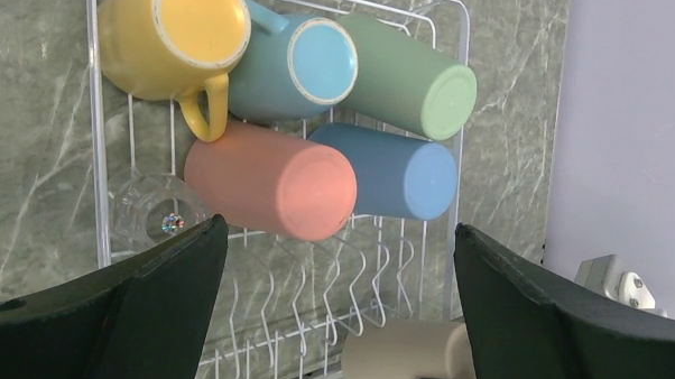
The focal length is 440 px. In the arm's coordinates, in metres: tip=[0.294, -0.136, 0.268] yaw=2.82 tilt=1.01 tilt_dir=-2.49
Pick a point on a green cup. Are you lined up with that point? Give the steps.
Green cup: pixel (412, 86)
Going straight down, the gripper lands at: (166, 181)
Error right in the picture ≈ 0.150 m
Error up in the picture ≈ 0.066 m
Picture right, in the arm's axes = (cos(yaw), sin(yaw)) = (cos(2.82), sin(2.82)) = (-0.949, 0.316)
Picture up, in the arm's axes = (-sin(yaw), cos(yaw)) = (-0.316, -0.949)
Move = error right × picture right + error up × picture up = 0.150 × (-0.949, 0.316) + 0.066 × (-0.316, -0.949) = (-0.163, -0.015) m
Target = tip + move = (0.294, -0.136) + (-0.163, -0.015) = (0.131, -0.151) m
Length of the move = √((-0.163)² + (-0.015)²) = 0.164 m
Lined up (within 0.02 m)? 0.164 ≥ 0.02, so no
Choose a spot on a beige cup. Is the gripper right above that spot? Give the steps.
Beige cup: pixel (385, 361)
Going straight down, the gripper lands at: (166, 181)
Error right in the picture ≈ 0.180 m
Error up in the picture ≈ -0.176 m
Picture right, in the arm's axes = (cos(yaw), sin(yaw)) = (cos(2.82), sin(2.82)) = (-0.949, 0.316)
Picture up, in the arm's axes = (-sin(yaw), cos(yaw)) = (-0.316, -0.949)
Move = error right × picture right + error up × picture up = 0.180 × (-0.949, 0.316) + (-0.176) × (-0.316, -0.949) = (-0.115, 0.224) m
Target = tip + move = (0.294, -0.136) + (-0.115, 0.224) = (0.179, 0.088) m
Length of the move = √((-0.115)² + 0.224²) = 0.252 m
Lined up (within 0.02 m)? 0.252 ≥ 0.02, so no
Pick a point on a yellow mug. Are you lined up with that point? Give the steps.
Yellow mug: pixel (175, 25)
Going straight down, the gripper lands at: (166, 181)
Error right in the picture ≈ -0.007 m (measured in the arm's xy plane; from this camera angle, the point appears right of the landing spot)
Error up in the picture ≈ 0.089 m
Picture right, in the arm's axes = (cos(yaw), sin(yaw)) = (cos(2.82), sin(2.82)) = (-0.949, 0.316)
Picture up, in the arm's axes = (-sin(yaw), cos(yaw)) = (-0.316, -0.949)
Move = error right × picture right + error up × picture up = -0.007 × (-0.949, 0.316) + 0.089 × (-0.316, -0.949) = (-0.021, -0.087) m
Target = tip + move = (0.294, -0.136) + (-0.021, -0.087) = (0.273, -0.223) m
Length of the move = √((-0.021)² + (-0.087)²) = 0.089 m
Lined up (within 0.02 m)? 0.089 ≥ 0.02, so no
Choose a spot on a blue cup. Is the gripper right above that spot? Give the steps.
Blue cup: pixel (407, 176)
Going straight down, the gripper lands at: (166, 181)
Error right in the picture ≈ 0.146 m
Error up in the picture ≈ 0.001 m
Picture right, in the arm's axes = (cos(yaw), sin(yaw)) = (cos(2.82), sin(2.82)) = (-0.949, 0.316)
Picture up, in the arm's axes = (-sin(yaw), cos(yaw)) = (-0.316, -0.949)
Move = error right × picture right + error up × picture up = 0.146 × (-0.949, 0.316) + 0.001 × (-0.316, -0.949) = (-0.139, 0.045) m
Target = tip + move = (0.294, -0.136) + (-0.139, 0.045) = (0.155, -0.091) m
Length of the move = √((-0.139)² + 0.045²) = 0.146 m
Lined up (within 0.02 m)? 0.146 ≥ 0.02, so no
